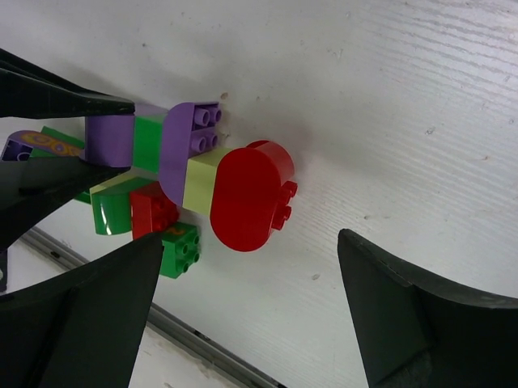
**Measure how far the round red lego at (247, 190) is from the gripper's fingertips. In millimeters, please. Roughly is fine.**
37

